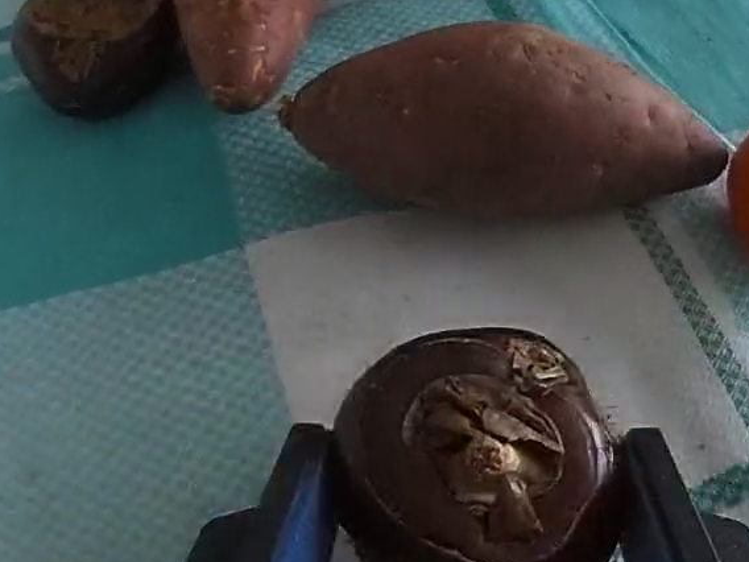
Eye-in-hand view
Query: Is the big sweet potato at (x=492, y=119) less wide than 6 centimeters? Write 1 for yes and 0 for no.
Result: 1
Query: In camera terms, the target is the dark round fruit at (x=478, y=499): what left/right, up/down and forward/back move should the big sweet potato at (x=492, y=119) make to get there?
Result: 0.3 centimeters left, 5.5 centimeters down and 4.9 centimeters back
